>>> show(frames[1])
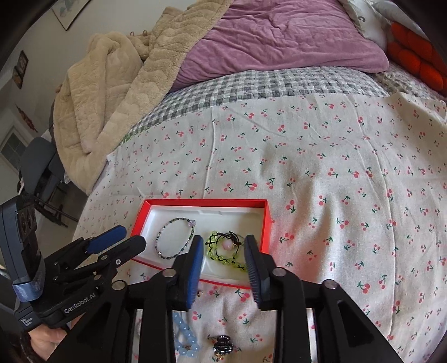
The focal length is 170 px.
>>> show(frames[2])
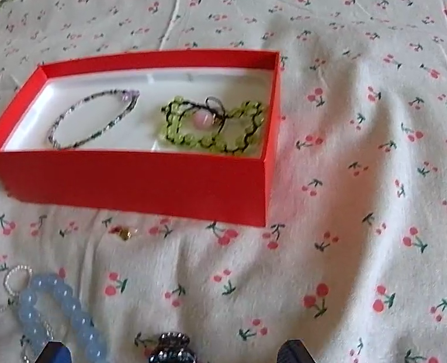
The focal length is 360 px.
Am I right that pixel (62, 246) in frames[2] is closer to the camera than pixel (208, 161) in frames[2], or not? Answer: No
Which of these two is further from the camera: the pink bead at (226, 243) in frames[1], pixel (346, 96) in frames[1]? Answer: Pixel (346, 96) in frames[1]
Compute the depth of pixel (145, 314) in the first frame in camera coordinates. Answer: 5 cm
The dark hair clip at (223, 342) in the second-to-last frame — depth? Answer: 15 cm
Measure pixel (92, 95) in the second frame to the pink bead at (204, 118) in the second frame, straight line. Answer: 9 cm
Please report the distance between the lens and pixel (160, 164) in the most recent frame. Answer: 17 cm
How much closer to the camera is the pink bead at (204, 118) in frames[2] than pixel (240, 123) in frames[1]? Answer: 10 cm
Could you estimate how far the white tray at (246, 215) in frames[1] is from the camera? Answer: 19 cm
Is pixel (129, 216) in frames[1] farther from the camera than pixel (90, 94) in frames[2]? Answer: Yes
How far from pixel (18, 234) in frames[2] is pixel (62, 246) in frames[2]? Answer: 4 cm
